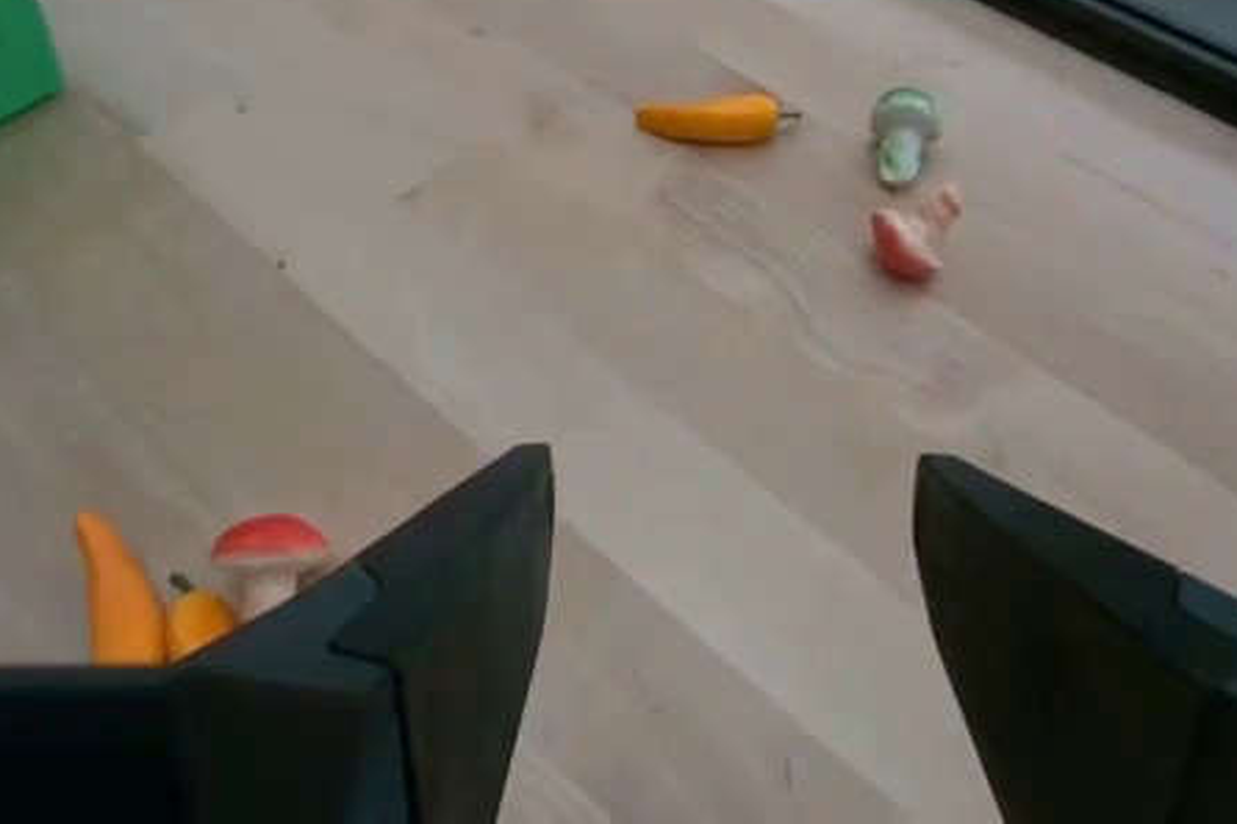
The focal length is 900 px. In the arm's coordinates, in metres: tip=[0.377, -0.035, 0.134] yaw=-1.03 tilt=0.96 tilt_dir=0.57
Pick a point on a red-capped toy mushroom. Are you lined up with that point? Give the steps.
Red-capped toy mushroom: at (905, 231)
Where the gripper would land if it went straight down: (726, 726)
Offset right in the image ~ 0.066 m
Offset up in the image ~ 0.152 m
Image right, in the arm's axes = (cos(yaw), sin(yaw)) = (cos(-1.03), sin(-1.03)) = (0.515, -0.857)
Image up, in the arm's axes = (-sin(yaw), cos(yaw)) = (0.857, 0.515)
Move = offset right * image right + offset up * image up = 0.066 * (0.515, -0.857) + 0.152 * (0.857, 0.515) = (0.164, 0.022) m
New position = tip + move = (0.377, -0.035) + (0.164, 0.022) = (0.541, -0.013) m
Distance to move = sqrt(0.164**2 + 0.022**2) = 0.165 m
Lined up (within 0.02 m)? 0.165 >= 0.02, so no
